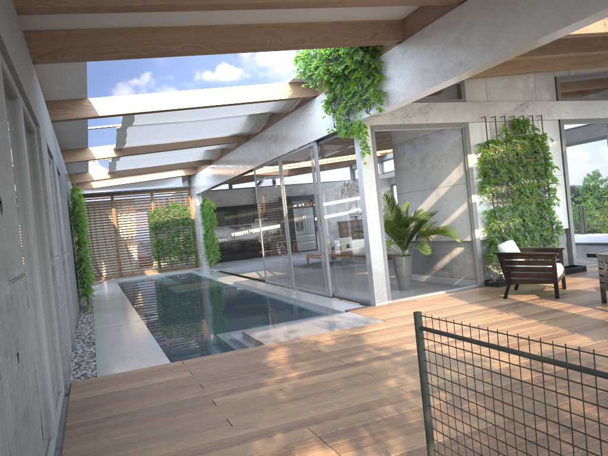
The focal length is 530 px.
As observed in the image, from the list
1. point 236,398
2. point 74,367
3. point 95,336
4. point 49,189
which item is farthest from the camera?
point 95,336

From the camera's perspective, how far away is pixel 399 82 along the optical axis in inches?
259

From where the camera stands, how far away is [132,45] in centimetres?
523

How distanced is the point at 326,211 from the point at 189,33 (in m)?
4.43

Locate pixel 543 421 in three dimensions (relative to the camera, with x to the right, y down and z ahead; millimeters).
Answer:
(1440, 1165, 3166)

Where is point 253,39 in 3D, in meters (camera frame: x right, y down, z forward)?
(-0.54, -2.05, 5.71)

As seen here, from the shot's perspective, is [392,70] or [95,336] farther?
[95,336]

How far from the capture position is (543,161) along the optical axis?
29.3 feet

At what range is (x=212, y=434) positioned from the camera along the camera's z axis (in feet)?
11.5

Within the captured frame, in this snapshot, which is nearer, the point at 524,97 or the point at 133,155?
the point at 524,97

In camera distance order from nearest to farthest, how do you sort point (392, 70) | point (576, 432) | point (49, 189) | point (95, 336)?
point (576, 432), point (49, 189), point (392, 70), point (95, 336)

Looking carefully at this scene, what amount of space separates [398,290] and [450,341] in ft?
8.82

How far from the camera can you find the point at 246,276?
14376 millimetres

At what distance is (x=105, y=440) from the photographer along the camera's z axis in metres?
3.59

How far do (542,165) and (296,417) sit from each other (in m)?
7.01

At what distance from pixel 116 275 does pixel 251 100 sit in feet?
42.0

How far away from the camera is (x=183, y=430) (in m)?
3.62

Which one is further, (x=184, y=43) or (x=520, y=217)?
(x=520, y=217)

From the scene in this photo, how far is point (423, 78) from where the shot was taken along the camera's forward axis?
613 centimetres

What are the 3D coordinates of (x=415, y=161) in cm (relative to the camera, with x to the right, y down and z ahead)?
(171, -103, 811)

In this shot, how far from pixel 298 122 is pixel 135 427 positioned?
6.93 meters

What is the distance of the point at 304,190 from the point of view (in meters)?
9.79

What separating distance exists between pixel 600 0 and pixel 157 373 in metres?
5.01
